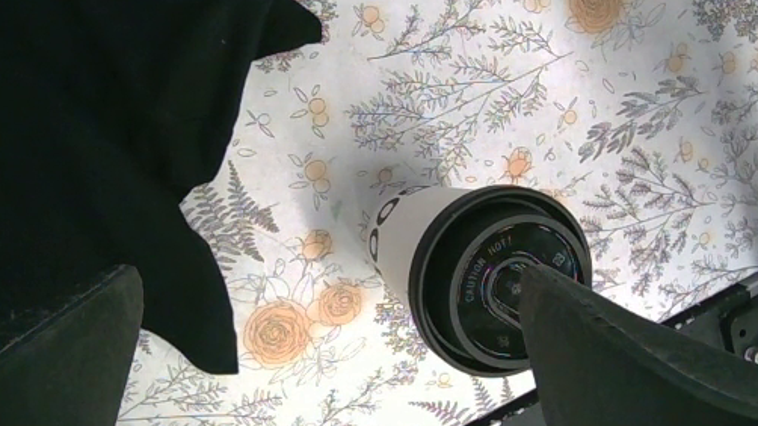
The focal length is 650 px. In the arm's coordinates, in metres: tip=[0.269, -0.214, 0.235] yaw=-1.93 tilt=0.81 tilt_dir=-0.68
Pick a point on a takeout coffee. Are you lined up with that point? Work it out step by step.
Takeout coffee: at (470, 274)
Spot straight below the gripper: (215, 178)
Gap right in the picture ≈ 0.091 m
Gap up in the picture ≈ -0.032 m
Picture right, in the arm's axes = (cos(yaw), sin(yaw)) = (cos(-1.93), sin(-1.93)) = (-0.352, -0.936)
Picture up, in the arm's axes = (-sin(yaw), cos(yaw)) = (0.936, -0.352)
Move = gap right × picture right + gap up × picture up = 0.091 × (-0.352, -0.936) + (-0.032) × (0.936, -0.352) = (-0.062, -0.074) m
Goal = tip + move = (0.269, -0.214) + (-0.062, -0.074) = (0.207, -0.288) m
Distance to move = √((-0.062)² + (-0.074)²) = 0.097 m
Lined up (within 0.02 m)? 0.097 ≥ 0.02, so no
